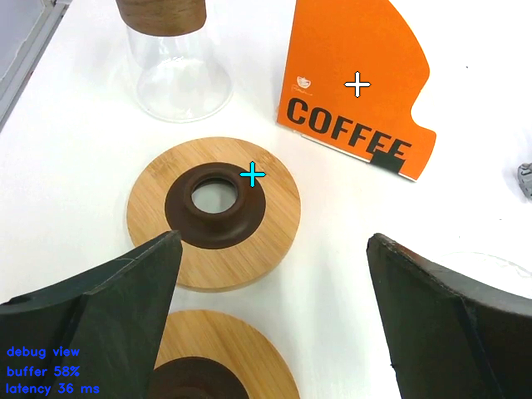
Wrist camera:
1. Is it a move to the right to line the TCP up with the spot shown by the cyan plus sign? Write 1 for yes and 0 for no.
0
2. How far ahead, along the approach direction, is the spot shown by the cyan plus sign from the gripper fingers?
0.087 meters
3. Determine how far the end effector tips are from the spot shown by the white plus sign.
0.135 meters
